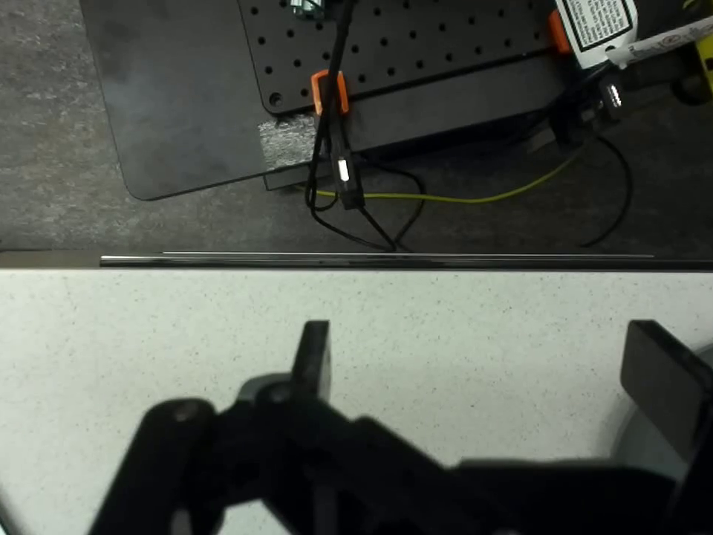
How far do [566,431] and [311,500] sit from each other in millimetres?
408

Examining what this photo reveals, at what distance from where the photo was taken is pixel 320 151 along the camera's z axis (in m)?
0.468

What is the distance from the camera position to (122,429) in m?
0.470

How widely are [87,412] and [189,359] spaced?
0.328 feet

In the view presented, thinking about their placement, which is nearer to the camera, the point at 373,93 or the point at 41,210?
the point at 373,93

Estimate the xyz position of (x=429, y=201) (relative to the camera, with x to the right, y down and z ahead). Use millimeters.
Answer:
(176, -157, 1300)

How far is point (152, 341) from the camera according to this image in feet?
1.522

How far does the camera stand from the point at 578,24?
1.363 ft

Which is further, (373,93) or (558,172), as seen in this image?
(558,172)

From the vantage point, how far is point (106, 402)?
1.539 feet

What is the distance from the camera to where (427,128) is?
0.480 meters

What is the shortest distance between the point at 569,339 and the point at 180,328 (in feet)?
1.065

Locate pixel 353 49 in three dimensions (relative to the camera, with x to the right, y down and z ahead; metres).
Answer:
(-0.002, -0.187, 0.468)

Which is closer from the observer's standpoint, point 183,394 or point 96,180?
point 183,394

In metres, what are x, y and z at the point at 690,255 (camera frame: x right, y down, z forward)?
(0.809, -0.030, 1.301)

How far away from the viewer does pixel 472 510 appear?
2.93 inches

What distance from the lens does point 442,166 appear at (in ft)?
4.223

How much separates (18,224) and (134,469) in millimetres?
1468

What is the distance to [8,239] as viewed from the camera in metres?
1.337

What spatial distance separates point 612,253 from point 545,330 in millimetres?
973

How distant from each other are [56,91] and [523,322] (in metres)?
1.289
